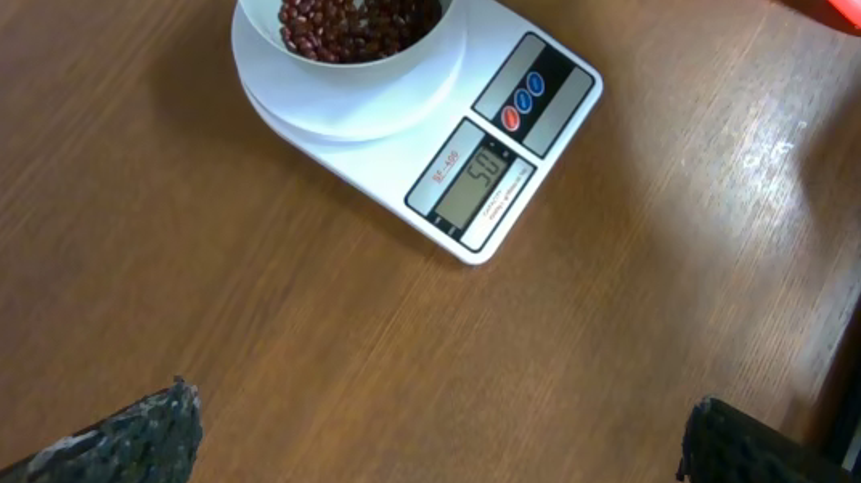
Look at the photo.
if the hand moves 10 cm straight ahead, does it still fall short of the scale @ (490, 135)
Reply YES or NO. YES
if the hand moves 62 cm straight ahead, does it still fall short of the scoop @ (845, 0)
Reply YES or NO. NO
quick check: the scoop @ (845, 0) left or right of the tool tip right
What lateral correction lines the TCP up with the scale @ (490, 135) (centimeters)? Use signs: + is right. 2.5
